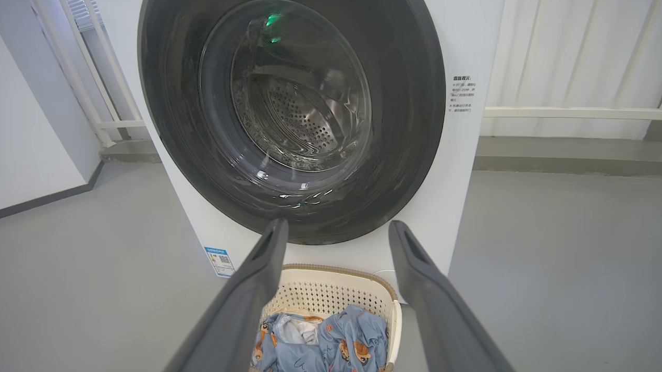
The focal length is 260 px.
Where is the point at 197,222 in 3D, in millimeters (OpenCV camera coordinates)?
(-306, 85, 582)

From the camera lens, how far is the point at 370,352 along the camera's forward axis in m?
0.425

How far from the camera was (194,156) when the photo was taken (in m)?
0.458

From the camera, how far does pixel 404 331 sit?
52.8cm

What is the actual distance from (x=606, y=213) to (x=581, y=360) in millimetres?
589

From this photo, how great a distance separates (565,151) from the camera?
40.44 inches

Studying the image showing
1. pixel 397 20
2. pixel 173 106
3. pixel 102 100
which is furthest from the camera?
pixel 102 100

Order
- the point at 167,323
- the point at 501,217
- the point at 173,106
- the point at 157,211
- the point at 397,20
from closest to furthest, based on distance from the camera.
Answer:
the point at 397,20
the point at 173,106
the point at 167,323
the point at 501,217
the point at 157,211

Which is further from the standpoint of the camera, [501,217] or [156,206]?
[156,206]

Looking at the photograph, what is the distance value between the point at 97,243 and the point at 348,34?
1.093 meters

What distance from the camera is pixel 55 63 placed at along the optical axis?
1267 mm

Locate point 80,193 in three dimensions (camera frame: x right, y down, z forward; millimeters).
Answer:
(-1271, 36, 1249)

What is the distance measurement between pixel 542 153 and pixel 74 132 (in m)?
2.243

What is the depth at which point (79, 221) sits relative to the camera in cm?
102.1

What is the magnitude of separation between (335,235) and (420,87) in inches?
10.53

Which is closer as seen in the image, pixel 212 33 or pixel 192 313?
pixel 212 33

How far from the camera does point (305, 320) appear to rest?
52.2 centimetres

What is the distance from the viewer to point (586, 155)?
98.8cm

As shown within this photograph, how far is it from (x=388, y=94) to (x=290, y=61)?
0.171 m

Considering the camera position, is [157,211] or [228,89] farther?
[157,211]

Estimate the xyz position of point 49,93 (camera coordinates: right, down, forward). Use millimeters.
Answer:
(-1351, -446, 1151)

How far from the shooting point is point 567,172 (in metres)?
1.014

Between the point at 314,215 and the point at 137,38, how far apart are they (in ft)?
1.250
